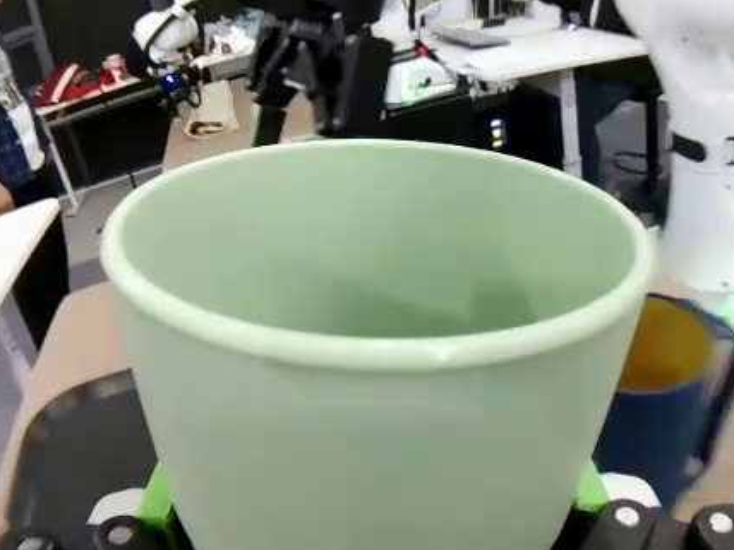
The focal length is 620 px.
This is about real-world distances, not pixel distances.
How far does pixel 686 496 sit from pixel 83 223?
4.311m

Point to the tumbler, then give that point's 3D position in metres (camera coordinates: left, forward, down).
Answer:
(374,382), at (-0.001, 0.063, 0.011)

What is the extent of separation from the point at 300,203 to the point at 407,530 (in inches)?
2.95

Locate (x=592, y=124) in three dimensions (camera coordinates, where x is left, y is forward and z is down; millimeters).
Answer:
(-856, 2205, -570)

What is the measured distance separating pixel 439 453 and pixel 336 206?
0.244 feet

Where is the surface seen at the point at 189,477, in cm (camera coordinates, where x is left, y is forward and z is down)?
(2.5, 8.2, 2.9)

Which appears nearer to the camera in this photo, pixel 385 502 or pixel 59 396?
pixel 385 502

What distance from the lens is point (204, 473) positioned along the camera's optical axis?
0.079 metres

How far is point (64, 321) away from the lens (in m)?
0.669

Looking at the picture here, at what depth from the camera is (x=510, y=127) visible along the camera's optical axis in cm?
254.9

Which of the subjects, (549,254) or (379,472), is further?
(549,254)

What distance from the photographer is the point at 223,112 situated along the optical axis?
1.948 m

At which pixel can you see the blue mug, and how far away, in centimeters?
(674, 389), 24.1 centimeters

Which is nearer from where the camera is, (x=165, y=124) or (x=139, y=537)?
(x=139, y=537)

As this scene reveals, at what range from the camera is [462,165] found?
12.5 centimetres

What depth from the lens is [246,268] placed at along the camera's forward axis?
126mm

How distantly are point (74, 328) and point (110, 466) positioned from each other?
0.869 feet

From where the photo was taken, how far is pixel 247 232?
124mm

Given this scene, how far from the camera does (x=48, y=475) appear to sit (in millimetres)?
433
